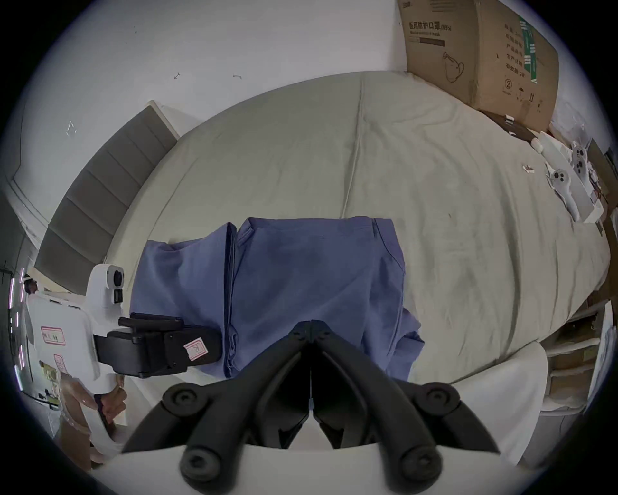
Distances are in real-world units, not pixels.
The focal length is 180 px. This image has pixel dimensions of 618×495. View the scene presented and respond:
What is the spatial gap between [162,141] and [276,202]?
1185mm

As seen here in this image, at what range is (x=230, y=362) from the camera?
6.11 inches

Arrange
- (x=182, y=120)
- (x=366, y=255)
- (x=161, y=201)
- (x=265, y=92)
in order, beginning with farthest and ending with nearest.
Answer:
(x=182, y=120) > (x=265, y=92) > (x=161, y=201) > (x=366, y=255)

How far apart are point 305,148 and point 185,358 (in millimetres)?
363

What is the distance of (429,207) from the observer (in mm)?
190

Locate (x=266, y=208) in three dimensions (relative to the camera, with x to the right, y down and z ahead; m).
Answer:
(-0.062, -0.057, 0.258)

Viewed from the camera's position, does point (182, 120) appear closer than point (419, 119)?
No

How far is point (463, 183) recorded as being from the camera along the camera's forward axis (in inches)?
7.52

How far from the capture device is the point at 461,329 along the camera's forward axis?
122 millimetres

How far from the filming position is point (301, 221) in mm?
219

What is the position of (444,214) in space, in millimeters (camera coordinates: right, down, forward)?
(165, -41, 180)

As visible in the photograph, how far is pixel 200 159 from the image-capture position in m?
0.460

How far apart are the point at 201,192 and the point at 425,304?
1.446ft

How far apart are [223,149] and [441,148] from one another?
20.85 inches

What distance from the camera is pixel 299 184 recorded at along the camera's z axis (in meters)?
0.263

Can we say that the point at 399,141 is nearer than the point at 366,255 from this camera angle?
No

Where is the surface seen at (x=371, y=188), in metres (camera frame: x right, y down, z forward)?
(0.083, -0.078, 0.224)

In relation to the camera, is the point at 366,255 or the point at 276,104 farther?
the point at 276,104

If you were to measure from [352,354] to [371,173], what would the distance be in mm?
237

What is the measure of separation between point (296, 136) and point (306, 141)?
0.137 ft

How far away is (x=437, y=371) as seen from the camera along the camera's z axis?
0.370ft

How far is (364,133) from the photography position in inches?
11.50

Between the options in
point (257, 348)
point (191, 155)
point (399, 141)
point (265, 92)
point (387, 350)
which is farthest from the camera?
point (265, 92)
